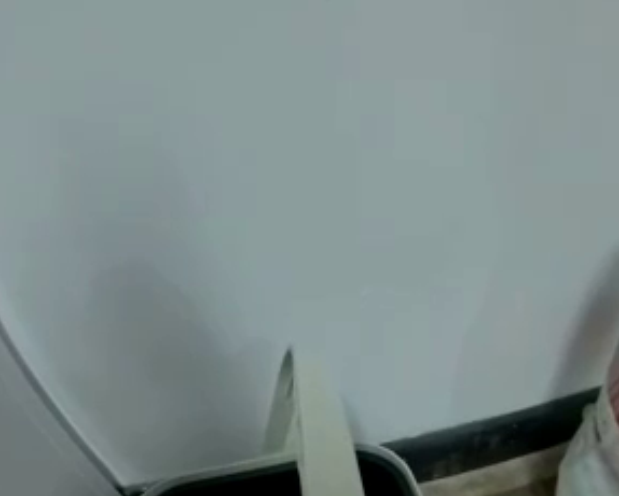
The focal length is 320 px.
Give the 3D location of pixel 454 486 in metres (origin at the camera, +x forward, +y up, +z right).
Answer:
(0.352, -0.330, 0.210)

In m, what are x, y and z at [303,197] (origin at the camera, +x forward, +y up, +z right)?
(0.267, 0.040, -0.005)

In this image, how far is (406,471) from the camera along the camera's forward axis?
21.7 cm

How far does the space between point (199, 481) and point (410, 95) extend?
385mm

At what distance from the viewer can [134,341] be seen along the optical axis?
0.959 ft

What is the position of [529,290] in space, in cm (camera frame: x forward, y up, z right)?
(30.0, -3.2, 22.9)

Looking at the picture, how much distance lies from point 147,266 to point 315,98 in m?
0.190

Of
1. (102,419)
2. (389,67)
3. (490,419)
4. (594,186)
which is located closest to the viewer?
(389,67)

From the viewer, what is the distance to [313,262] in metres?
0.283

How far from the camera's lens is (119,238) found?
0.265 meters

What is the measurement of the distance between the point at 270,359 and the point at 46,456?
0.288 m

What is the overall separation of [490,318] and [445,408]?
0.428ft

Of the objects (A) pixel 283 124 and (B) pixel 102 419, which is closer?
(A) pixel 283 124

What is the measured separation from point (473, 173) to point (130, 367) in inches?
14.64

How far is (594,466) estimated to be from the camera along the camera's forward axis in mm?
202

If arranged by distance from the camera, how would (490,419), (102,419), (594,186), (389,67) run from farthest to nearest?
(490,419) > (102,419) > (594,186) > (389,67)

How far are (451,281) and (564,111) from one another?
18.8 cm

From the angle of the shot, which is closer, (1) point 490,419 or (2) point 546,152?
(2) point 546,152

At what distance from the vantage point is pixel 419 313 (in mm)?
303

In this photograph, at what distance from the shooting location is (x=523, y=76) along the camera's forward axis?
9.50 inches

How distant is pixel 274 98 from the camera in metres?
0.244

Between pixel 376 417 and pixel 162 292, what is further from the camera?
pixel 376 417

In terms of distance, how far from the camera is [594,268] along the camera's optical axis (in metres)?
0.294
